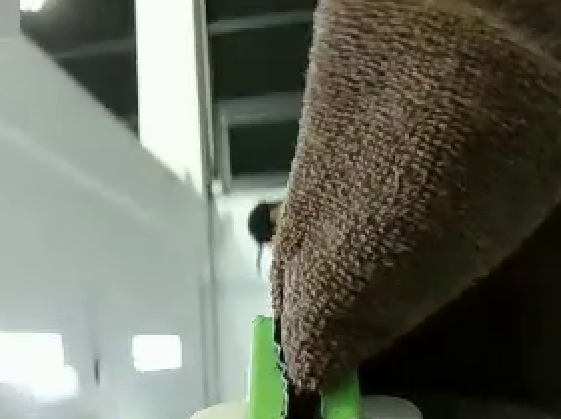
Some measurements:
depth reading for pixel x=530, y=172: 0.4 feet
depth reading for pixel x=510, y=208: 0.4 feet
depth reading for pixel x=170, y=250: 17.3 feet
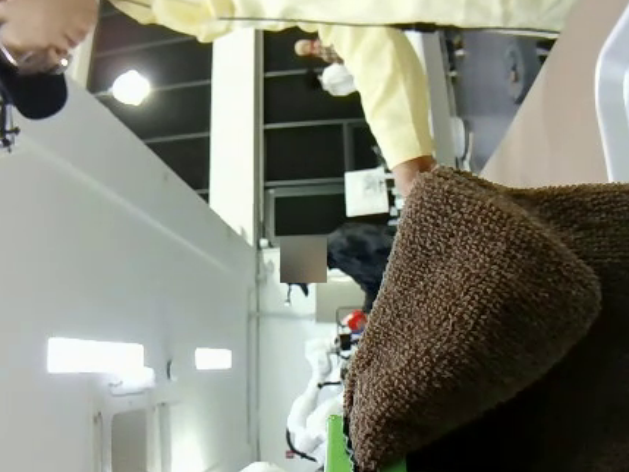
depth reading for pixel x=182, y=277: 13.7 feet
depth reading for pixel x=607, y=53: 1.3 feet
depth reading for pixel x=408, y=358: 0.3 feet
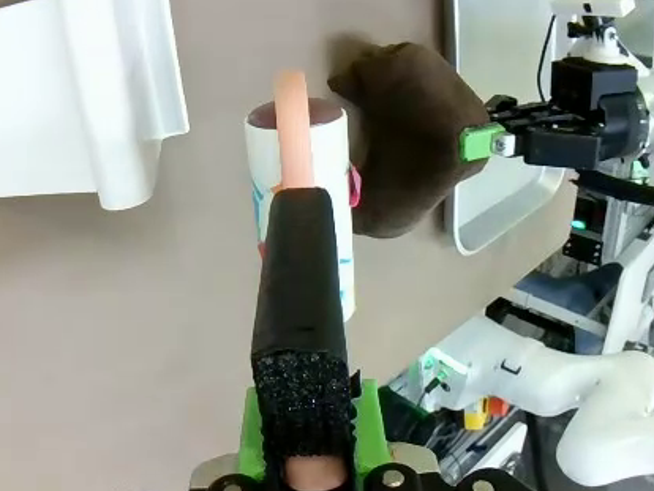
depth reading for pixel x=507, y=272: 2.7 feet
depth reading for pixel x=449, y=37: 1.8 feet
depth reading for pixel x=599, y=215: 6.5 feet
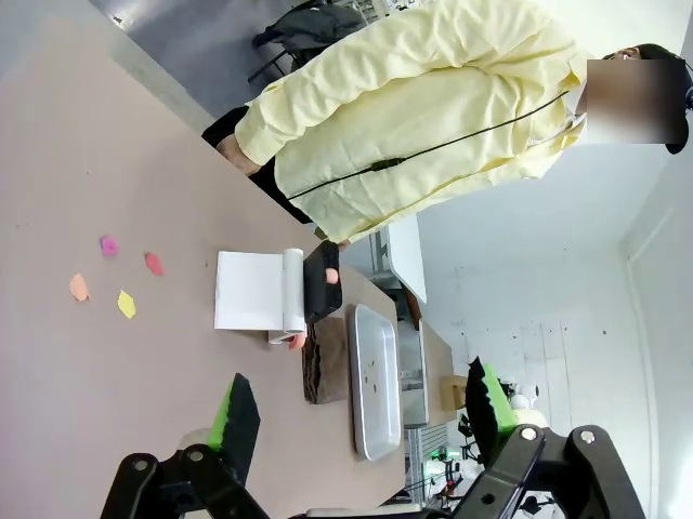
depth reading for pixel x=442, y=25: 1.8 feet
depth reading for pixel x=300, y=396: 2.0 feet
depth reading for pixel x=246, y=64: 7.3 feet
